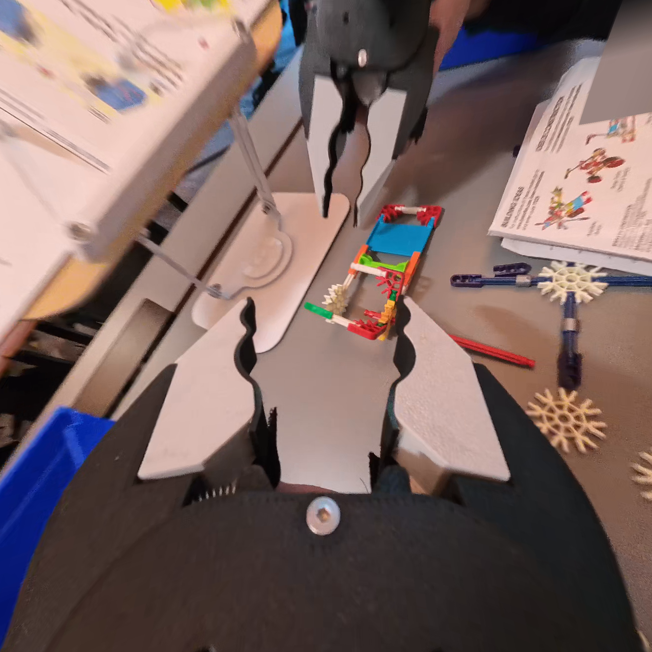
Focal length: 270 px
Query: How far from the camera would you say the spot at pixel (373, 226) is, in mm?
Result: The spot at pixel (373, 226) sits about 308 millimetres away.
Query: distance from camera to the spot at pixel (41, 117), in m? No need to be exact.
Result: I'd say 0.18 metres.
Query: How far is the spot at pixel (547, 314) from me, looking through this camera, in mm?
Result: The camera is 202 millimetres from the spot at pixel (547, 314).
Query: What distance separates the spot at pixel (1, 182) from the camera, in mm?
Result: Somewhere near 177 millimetres.
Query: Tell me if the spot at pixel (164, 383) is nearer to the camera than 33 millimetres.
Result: No.
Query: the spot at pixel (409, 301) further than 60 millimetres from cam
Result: Yes.
